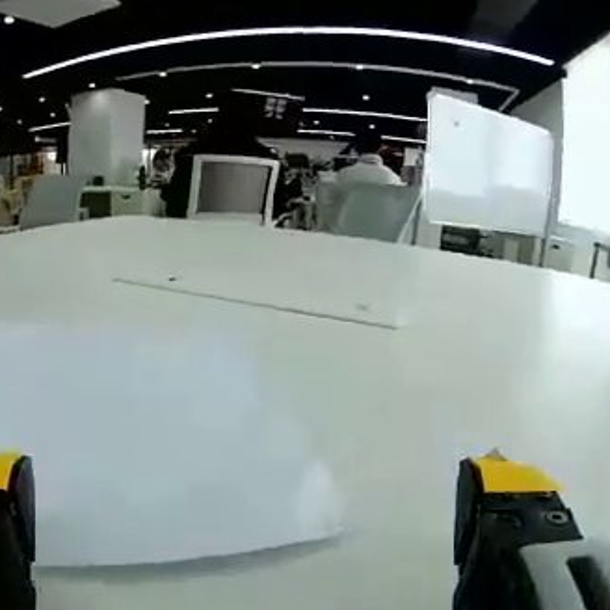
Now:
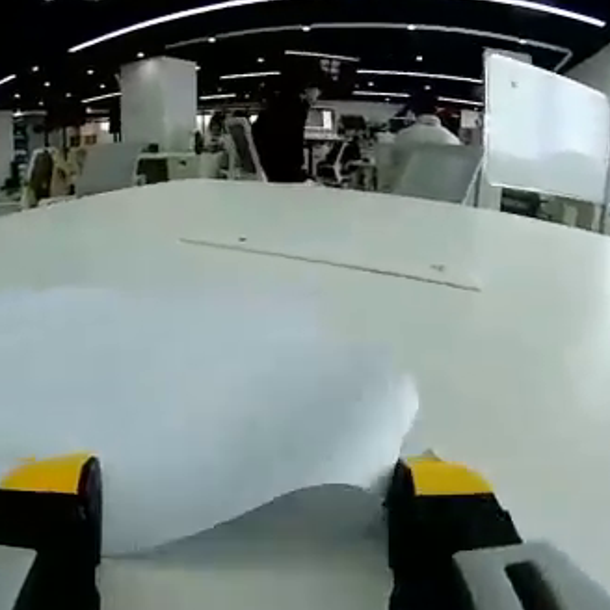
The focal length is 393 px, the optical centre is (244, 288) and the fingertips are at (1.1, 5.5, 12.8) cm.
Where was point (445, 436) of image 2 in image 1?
[374, 475]
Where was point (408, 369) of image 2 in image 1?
[327, 411]
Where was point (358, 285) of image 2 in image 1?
[283, 326]
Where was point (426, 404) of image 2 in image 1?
[347, 446]
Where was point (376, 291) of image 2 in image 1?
[301, 331]
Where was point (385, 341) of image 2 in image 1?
[309, 382]
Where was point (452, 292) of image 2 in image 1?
[377, 332]
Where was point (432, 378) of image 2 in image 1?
[351, 416]
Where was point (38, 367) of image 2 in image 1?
out of view
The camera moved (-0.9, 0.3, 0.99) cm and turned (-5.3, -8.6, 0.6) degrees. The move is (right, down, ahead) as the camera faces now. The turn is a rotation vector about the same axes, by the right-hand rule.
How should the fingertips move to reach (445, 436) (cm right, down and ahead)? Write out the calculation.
Match in image 1: (374, 475)
Lens distortion: too large to triangulate
Estimated depth ≈ 13.5 cm
Right of the camera ≈ 8.1 cm
Down from the camera ≈ 5.9 cm
Offset = (right, down, depth) − fingertips = (8.1, 5.9, 13.5) − (1.1, 5.5, 12.8) = (7.0, 0.4, 0.7) cm
Would the fingertips close on that exact spot? no
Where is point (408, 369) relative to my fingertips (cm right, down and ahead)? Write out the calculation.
Match in image 1: (327, 411)
Lens distortion: too large to triangulate
Estimated depth ≈ 18.2 cm
Right of the camera ≈ 8.2 cm
Down from the camera ≈ 4.0 cm
Offset = (right, down, depth) − fingertips = (8.2, 4.0, 18.2) − (1.1, 5.5, 12.8) = (7.1, -1.5, 5.4) cm
Would the fingertips close on that exact spot? no
